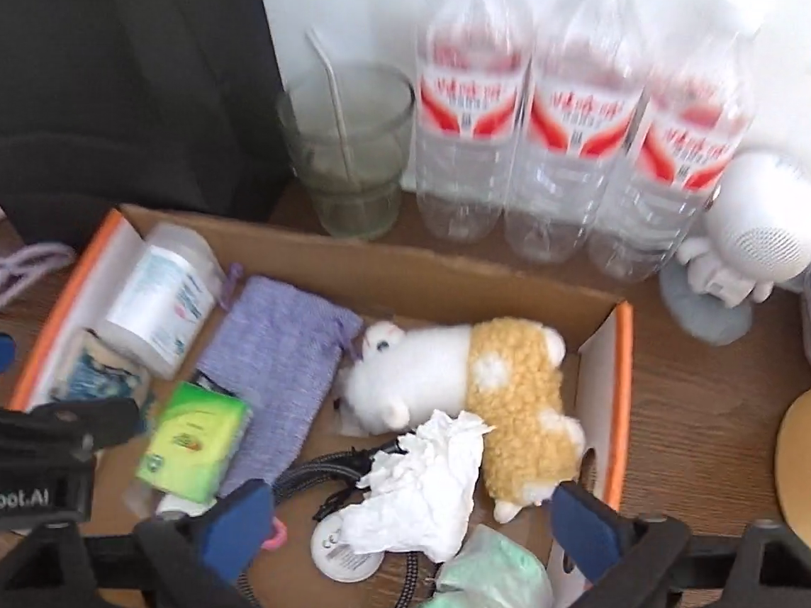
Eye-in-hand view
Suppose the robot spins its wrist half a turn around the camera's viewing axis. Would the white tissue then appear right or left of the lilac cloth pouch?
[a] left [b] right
[a] left
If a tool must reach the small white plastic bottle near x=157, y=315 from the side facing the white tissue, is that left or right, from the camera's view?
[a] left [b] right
[b] right
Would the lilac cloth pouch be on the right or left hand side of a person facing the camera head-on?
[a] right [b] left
[a] right
